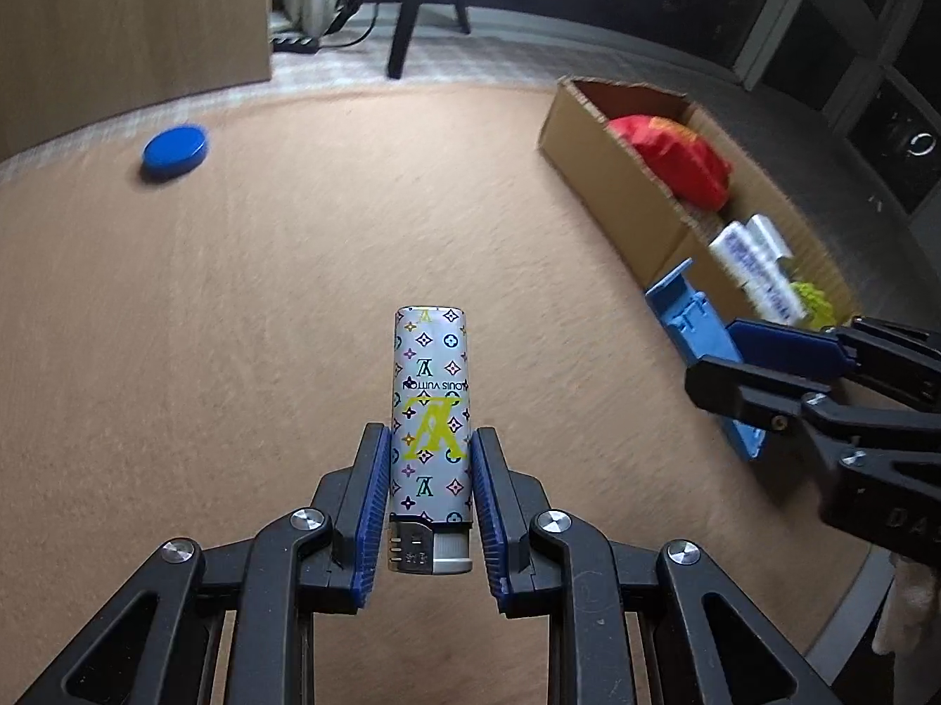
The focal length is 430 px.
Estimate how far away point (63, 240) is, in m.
0.208
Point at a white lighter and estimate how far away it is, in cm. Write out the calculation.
Location: (432, 407)
Endpoints: (392, 439), (469, 440)
Size in pixels = √((469 - 392)² + (440 - 439)²) = 77 px
Real size ≈ 2.2 cm
Distance from the camera = focal length · real size / size in pixels = 430 · 2.2 / 77 = 12.3 cm
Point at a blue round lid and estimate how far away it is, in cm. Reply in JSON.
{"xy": [175, 152], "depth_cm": 24.6}
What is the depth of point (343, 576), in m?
0.070
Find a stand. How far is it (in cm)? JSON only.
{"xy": [688, 315], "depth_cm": 13.8}
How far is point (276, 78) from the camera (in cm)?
33.7
